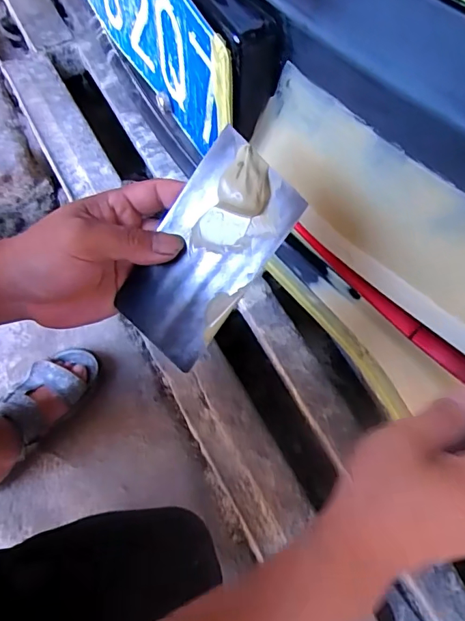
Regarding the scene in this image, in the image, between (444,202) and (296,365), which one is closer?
(444,202)

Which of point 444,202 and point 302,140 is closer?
point 444,202

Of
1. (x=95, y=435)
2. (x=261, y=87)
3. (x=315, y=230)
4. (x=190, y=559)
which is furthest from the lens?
(x=95, y=435)

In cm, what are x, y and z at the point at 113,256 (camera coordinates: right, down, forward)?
(-7.1, -3.2, 26.9)

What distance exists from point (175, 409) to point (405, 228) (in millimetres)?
561

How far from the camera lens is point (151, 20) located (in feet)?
1.17

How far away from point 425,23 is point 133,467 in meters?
0.69

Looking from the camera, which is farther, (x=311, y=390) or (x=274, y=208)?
(x=311, y=390)

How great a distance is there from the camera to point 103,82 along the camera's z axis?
3.329ft

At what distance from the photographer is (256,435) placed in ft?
2.46

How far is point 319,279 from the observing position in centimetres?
48.7

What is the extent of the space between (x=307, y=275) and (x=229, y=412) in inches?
13.48

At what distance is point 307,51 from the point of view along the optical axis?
0.864 ft

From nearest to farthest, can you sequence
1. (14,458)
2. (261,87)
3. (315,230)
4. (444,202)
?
(444,202)
(261,87)
(315,230)
(14,458)

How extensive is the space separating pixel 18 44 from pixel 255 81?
1119 mm

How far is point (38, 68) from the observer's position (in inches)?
40.94

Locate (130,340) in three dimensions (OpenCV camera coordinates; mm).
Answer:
(-180, 51, 804)

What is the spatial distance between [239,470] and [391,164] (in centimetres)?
56.8

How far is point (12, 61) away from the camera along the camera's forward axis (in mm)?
1048

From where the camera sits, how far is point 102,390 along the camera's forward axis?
2.545 ft

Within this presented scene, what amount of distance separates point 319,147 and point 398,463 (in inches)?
8.03

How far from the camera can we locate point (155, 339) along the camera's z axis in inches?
11.67

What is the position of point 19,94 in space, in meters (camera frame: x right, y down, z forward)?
(-0.487, -0.493, 1.012)
